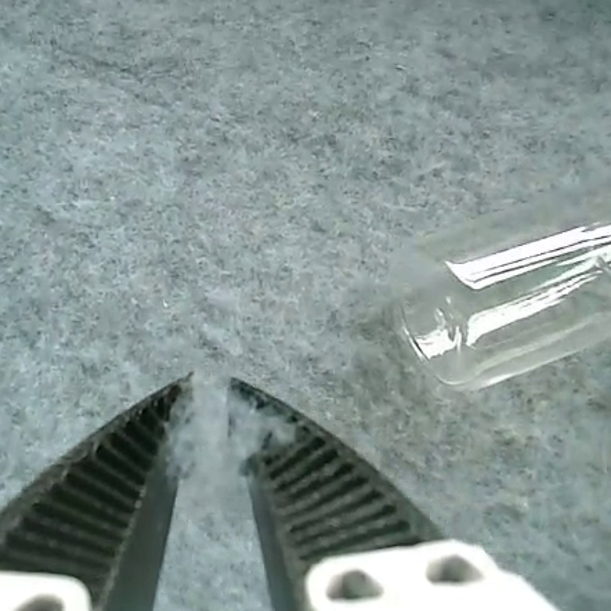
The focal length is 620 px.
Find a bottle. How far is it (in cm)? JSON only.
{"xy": [512, 292], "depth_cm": 19.1}
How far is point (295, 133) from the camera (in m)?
0.210
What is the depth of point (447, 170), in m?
0.206
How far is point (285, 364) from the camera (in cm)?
18.1
